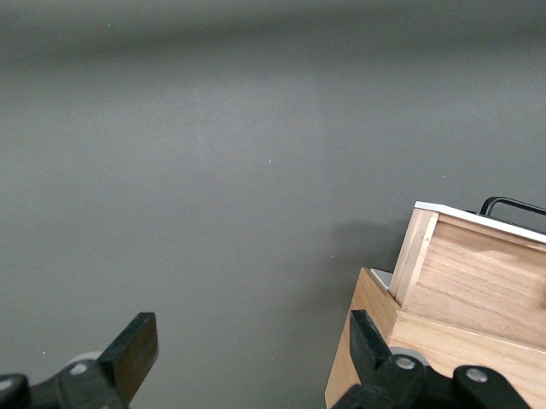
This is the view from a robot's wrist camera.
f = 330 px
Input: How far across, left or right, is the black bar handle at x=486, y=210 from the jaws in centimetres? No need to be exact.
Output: 29 right
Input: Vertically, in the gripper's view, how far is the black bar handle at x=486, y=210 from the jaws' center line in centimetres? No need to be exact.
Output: 4 up
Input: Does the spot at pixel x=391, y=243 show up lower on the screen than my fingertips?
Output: no
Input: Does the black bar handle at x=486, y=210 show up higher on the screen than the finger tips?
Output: yes
